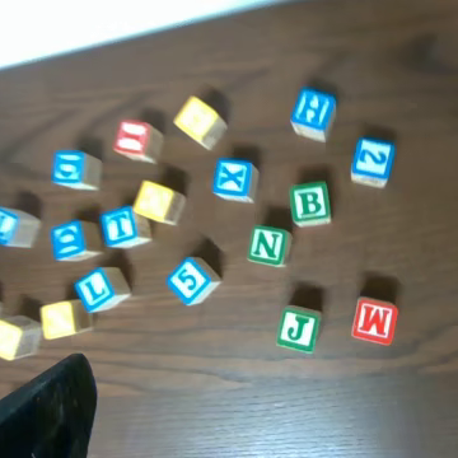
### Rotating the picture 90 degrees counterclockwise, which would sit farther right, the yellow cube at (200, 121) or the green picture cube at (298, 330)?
The green picture cube.

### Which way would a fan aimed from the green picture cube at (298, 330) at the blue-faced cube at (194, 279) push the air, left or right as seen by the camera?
Left.

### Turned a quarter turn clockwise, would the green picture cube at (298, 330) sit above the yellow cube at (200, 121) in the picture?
No.

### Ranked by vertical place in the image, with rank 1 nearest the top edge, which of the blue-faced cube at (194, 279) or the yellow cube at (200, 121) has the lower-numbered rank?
The yellow cube.

